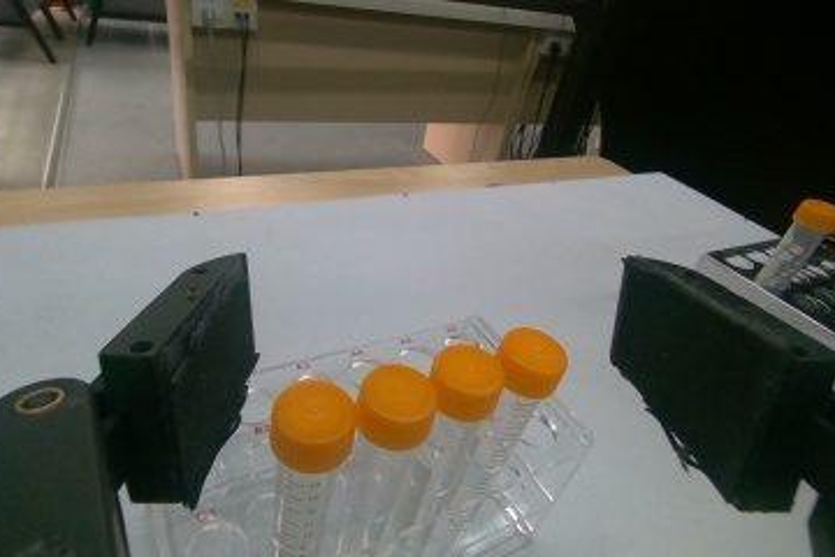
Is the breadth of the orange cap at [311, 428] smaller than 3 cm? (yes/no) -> Yes.
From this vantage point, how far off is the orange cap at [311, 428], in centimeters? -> About 11.9 cm.
